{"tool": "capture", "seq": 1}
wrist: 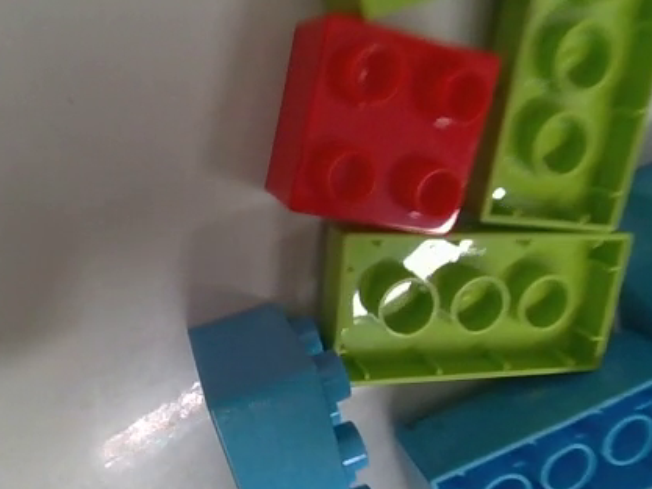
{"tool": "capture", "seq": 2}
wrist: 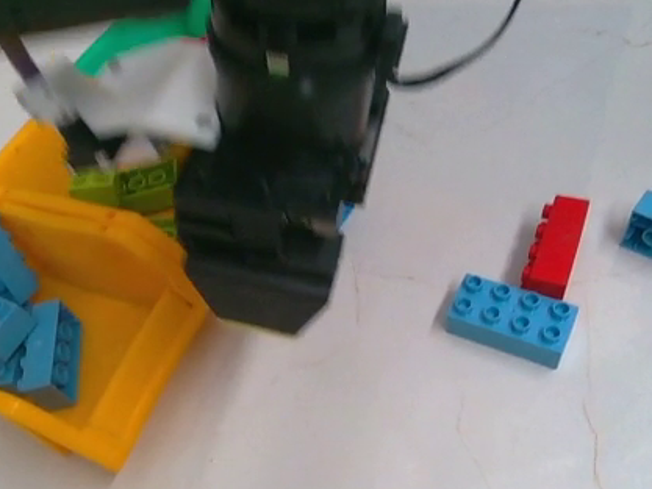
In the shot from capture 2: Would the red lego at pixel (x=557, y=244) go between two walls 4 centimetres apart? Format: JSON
{"value": true}
